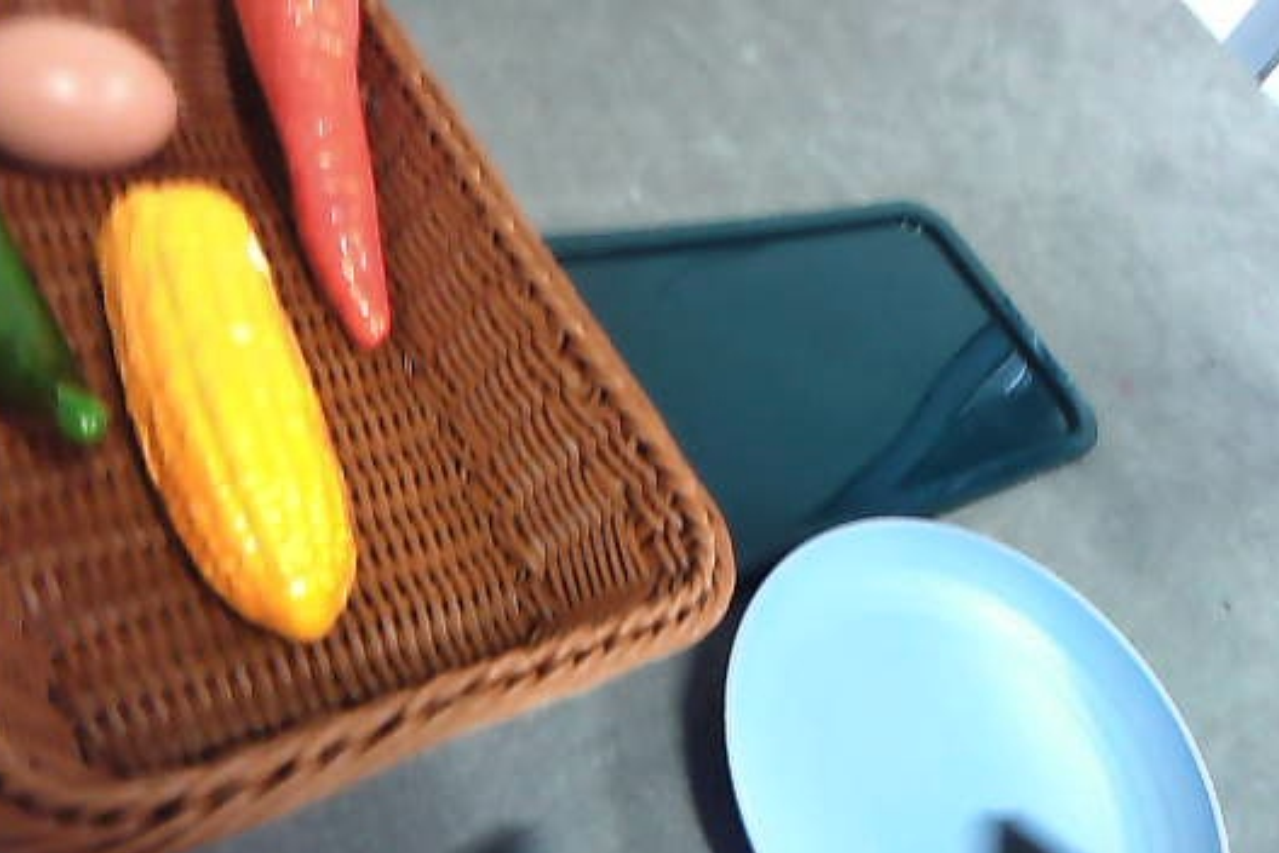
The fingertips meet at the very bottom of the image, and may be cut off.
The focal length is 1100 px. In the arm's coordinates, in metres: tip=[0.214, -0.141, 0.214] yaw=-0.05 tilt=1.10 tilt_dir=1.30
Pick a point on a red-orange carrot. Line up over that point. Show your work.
Red-orange carrot: at (323, 151)
Where the gripper would land: below the picture
Error right in the picture ≈ -0.104 m
Error up in the picture ≈ 0.274 m
Picture right, in the arm's axes = (cos(yaw), sin(yaw)) = (cos(-0.05), sin(-0.05)) = (0.999, -0.050)
Picture up, in the arm's axes = (-sin(yaw), cos(yaw)) = (0.050, 0.999)
Move = error right × picture right + error up × picture up = -0.104 × (0.999, -0.050) + 0.274 × (0.050, 0.999) = (-0.090, 0.279) m
Target = tip + move = (0.214, -0.141) + (-0.090, 0.279) = (0.124, 0.138) m
Length of the move = √((-0.090)² + 0.279²) = 0.293 m
Lined up before moving (within 0.02 m)? 0.293 ≥ 0.02, so no
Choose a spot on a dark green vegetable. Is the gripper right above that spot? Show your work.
Dark green vegetable: at (20, 328)
Where the gripper would land: below the picture
Error right in the picture ≈ -0.155 m
Error up in the picture ≈ 0.180 m
Picture right, in the arm's axes = (cos(yaw), sin(yaw)) = (cos(-0.05), sin(-0.05)) = (0.999, -0.050)
Picture up, in the arm's axes = (-sin(yaw), cos(yaw)) = (0.050, 0.999)
Move = error right × picture right + error up × picture up = -0.155 × (0.999, -0.050) + 0.180 × (0.050, 0.999) = (-0.146, 0.188) m
Target = tip + move = (0.214, -0.141) + (-0.146, 0.188) = (0.068, 0.047) m
Length of the move = √((-0.146)² + 0.188²) = 0.238 m
Lined up (within 0.02 m)? 0.238 ≥ 0.02, so no
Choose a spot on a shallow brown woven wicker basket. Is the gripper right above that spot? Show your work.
Shallow brown woven wicker basket: at (580, 519)
Where the gripper would land: below the picture
Error right in the picture ≈ -0.002 m
Error up in the picture ≈ 0.176 m
Picture right, in the arm's axes = (cos(yaw), sin(yaw)) = (cos(-0.05), sin(-0.05)) = (0.999, -0.050)
Picture up, in the arm's axes = (-sin(yaw), cos(yaw)) = (0.050, 0.999)
Move = error right × picture right + error up × picture up = -0.002 × (0.999, -0.050) + 0.176 × (0.050, 0.999) = (0.007, 0.176) m
Target = tip + move = (0.214, -0.141) + (0.007, 0.176) = (0.221, 0.035) m
Length of the move = √(0.007² + 0.176²) = 0.176 m
Lined up (within 0.02 m)? 0.176 ≥ 0.02, so no
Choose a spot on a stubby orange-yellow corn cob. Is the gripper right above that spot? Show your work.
Stubby orange-yellow corn cob: at (226, 408)
Where the gripper would land: below the picture
Error right in the picture ≈ -0.099 m
Error up in the picture ≈ 0.157 m
Picture right, in the arm's axes = (cos(yaw), sin(yaw)) = (cos(-0.05), sin(-0.05)) = (0.999, -0.050)
Picture up, in the arm's axes = (-sin(yaw), cos(yaw)) = (0.050, 0.999)
Move = error right × picture right + error up × picture up = -0.099 × (0.999, -0.050) + 0.157 × (0.050, 0.999) = (-0.091, 0.162) m
Target = tip + move = (0.214, -0.141) + (-0.091, 0.162) = (0.123, 0.021) m
Length of the move = √((-0.091)² + 0.162²) = 0.186 m
Lined up (within 0.02 m)? 0.186 ≥ 0.02, so no
